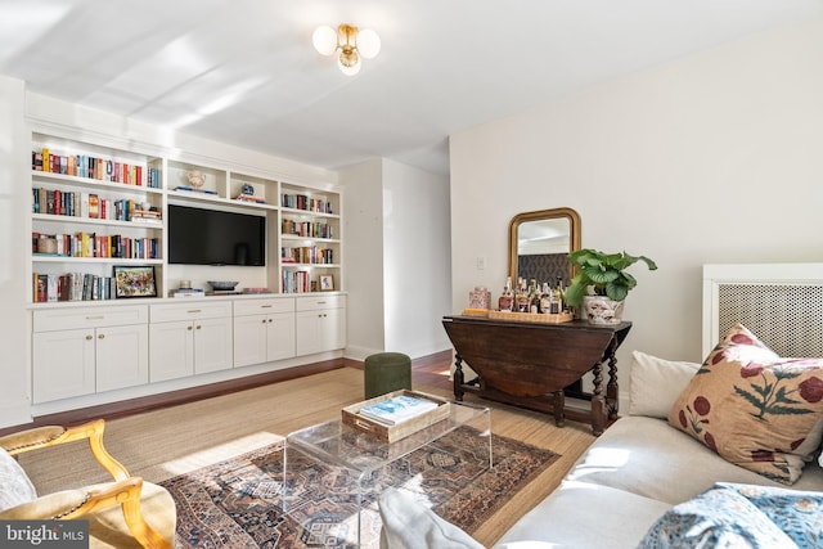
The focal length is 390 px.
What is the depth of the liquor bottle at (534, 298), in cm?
288.5
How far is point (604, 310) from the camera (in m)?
2.56
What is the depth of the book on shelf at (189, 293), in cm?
368.2
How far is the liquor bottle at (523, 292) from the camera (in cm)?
292.6
